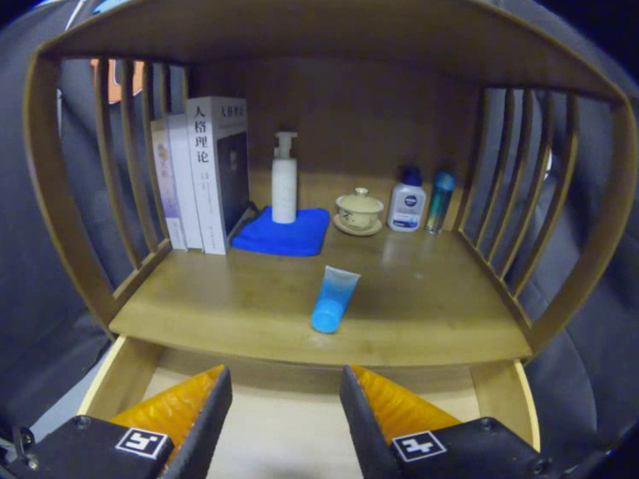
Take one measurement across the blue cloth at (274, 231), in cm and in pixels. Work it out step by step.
Real size: about 13.8 cm
Opposite edges: (240, 231), (325, 232)
Apparent size = sqrt((325 - 240)^2 + (232 - 231)^2) = 85 px
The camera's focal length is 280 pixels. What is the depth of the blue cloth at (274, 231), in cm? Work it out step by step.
Depth = focal length * real size / apparent size = 280 * 13.8 / 85 = 45.5 cm
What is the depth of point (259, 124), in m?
0.429
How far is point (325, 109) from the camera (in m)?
0.399
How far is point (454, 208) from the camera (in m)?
0.479
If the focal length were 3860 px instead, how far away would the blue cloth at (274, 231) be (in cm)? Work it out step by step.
Depth = focal length * real size / apparent size = 3860 * 13.8 / 85 = 626.7 cm
